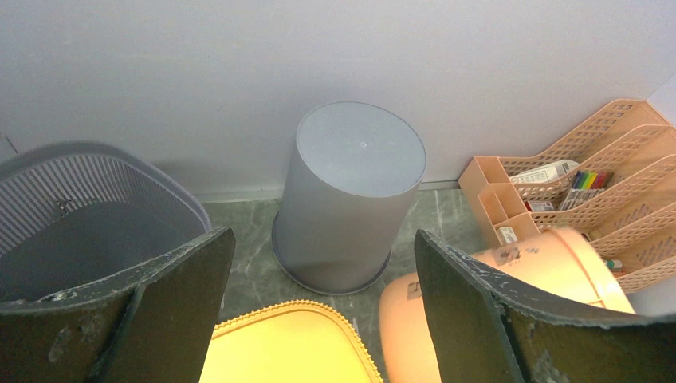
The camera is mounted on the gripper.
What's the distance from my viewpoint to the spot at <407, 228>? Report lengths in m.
about 0.757 m
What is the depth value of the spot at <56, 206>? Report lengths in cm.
about 41.3 cm
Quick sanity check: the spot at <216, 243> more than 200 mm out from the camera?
no
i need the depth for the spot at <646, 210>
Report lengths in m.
about 0.719 m
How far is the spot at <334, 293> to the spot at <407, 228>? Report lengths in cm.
about 22.7 cm
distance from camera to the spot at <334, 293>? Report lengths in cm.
about 63.9 cm
